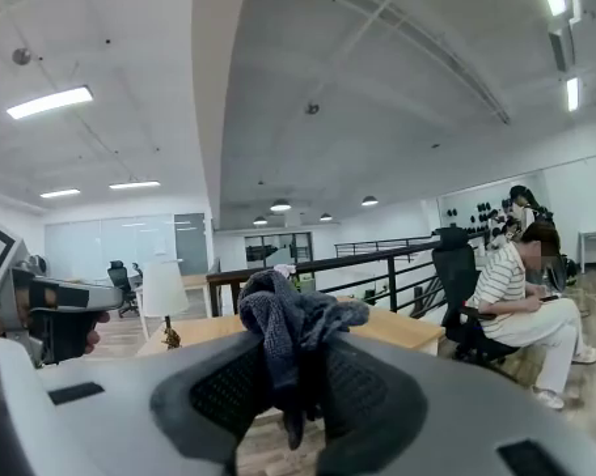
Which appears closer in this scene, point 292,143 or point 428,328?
point 428,328

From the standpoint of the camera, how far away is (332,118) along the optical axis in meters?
3.261

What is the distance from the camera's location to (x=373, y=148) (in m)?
4.436

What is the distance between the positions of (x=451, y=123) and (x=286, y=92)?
144.36 inches

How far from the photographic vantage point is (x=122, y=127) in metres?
2.499

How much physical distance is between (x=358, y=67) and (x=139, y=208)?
5539 mm

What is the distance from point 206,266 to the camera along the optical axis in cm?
491.2

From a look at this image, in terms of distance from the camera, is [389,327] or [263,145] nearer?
[389,327]

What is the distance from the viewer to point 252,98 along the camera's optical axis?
2567mm

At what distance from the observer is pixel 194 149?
3768mm

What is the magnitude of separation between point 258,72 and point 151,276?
2.762 metres

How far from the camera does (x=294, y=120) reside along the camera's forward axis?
323.8cm

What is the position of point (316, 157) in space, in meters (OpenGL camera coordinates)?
(0.462, 2.013, -4.711)

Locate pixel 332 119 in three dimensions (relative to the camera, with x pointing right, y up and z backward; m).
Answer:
(0.637, 2.193, -3.300)

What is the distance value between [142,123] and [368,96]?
3.881m

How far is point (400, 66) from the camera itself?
6.667 ft

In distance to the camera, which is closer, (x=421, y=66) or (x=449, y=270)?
(x=449, y=270)

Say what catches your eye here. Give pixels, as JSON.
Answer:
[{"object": "dark blue cloth", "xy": [284, 326]}]
